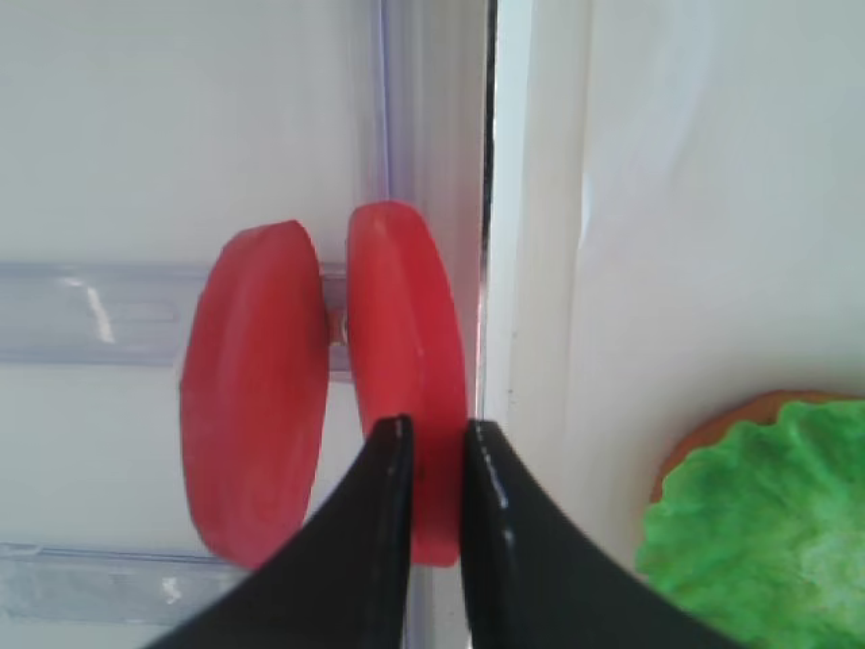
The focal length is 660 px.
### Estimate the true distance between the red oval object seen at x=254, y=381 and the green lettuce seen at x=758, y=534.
15.8 cm

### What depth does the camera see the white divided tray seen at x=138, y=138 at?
18.4 cm

